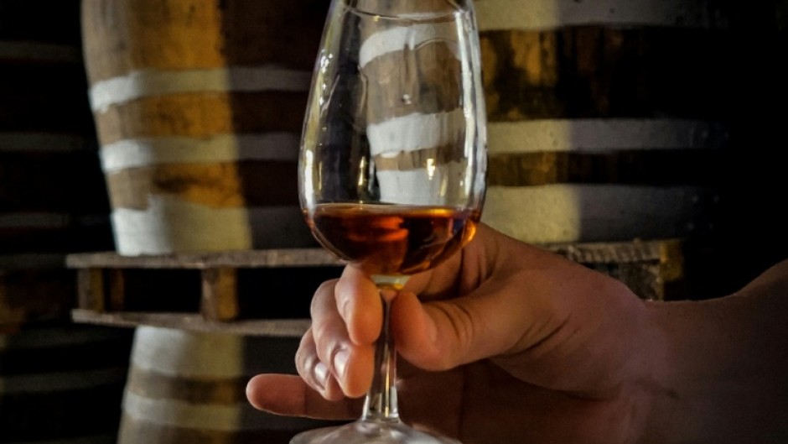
Q1. Please tell me how long the wooden pallet is.
A1. Around 115 centimetres, longest side.

Q2. Give the depth of the wooden pallet relative to the camera.
A2. 235 centimetres or so.

